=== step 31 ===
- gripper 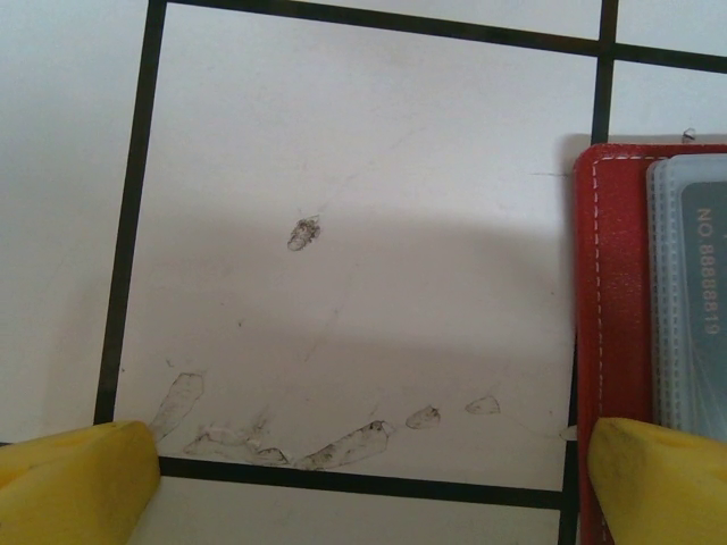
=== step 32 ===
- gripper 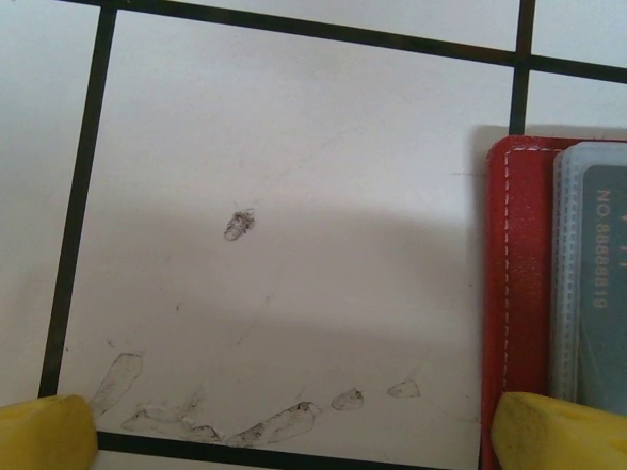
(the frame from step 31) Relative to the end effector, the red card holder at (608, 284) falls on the right.
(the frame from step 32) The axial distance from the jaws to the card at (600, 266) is 10 mm.
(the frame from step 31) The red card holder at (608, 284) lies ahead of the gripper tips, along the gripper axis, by 14 mm.
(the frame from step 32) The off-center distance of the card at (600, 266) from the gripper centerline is 66 mm right.
